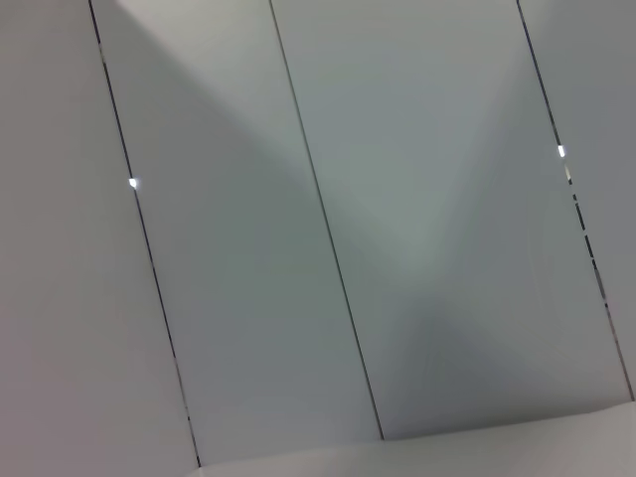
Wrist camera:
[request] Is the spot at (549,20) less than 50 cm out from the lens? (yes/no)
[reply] no
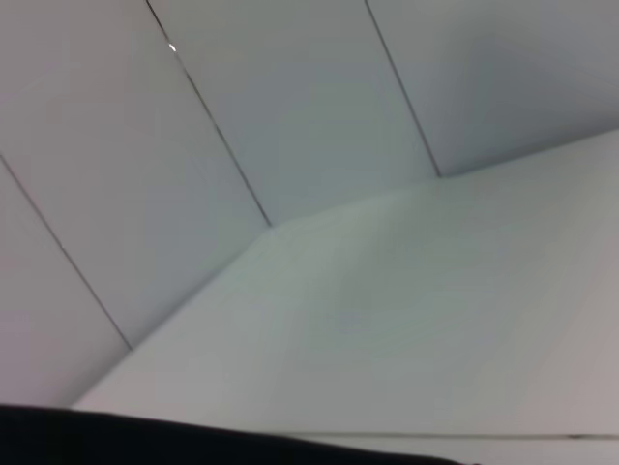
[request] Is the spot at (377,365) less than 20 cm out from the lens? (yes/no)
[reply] no
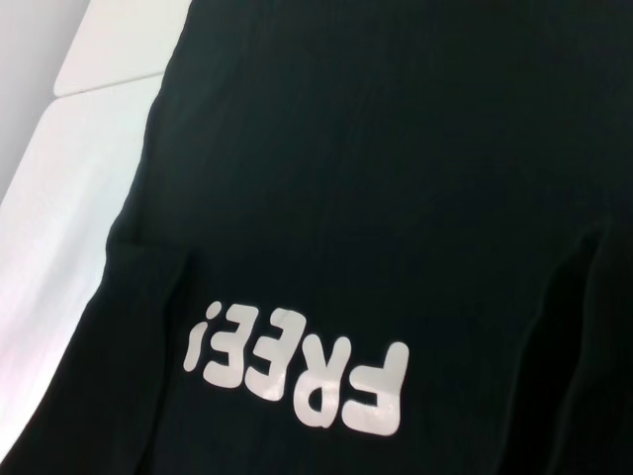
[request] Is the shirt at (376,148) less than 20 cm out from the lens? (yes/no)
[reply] no
